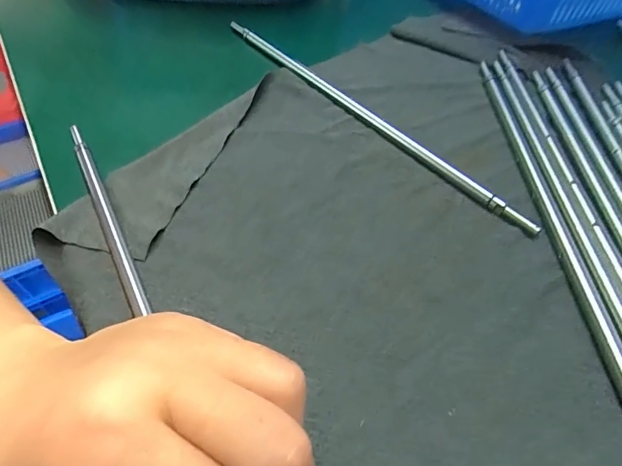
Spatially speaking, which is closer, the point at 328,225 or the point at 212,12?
the point at 328,225

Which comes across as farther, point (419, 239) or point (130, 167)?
point (130, 167)

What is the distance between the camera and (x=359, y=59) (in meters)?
0.322

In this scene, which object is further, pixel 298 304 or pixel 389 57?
pixel 389 57

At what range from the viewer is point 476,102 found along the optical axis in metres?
0.282

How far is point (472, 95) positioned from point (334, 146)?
0.367 feet

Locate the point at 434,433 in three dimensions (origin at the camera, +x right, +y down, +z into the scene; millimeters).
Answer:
(43, 71, 148)

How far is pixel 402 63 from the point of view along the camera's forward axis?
320 millimetres

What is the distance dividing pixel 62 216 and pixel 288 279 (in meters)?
0.120

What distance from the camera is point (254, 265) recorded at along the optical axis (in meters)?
0.198

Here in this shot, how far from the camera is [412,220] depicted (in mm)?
213

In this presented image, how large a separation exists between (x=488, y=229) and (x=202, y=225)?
0.468ft

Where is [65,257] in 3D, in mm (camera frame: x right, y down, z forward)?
(-117, 12, 199)

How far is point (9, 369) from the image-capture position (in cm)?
13.2

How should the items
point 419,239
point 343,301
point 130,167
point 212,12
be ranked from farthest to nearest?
point 212,12, point 130,167, point 419,239, point 343,301

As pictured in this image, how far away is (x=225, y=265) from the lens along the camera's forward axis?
0.199 metres

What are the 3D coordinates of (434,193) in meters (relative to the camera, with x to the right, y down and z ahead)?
(0.067, -0.022, 0.228)

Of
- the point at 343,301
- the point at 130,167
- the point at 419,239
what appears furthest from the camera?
the point at 130,167

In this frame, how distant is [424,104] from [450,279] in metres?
0.144

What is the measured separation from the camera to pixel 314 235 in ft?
0.683

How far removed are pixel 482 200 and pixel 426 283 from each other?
0.062 metres

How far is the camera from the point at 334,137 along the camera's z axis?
0.260 meters

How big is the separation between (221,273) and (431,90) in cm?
19.8
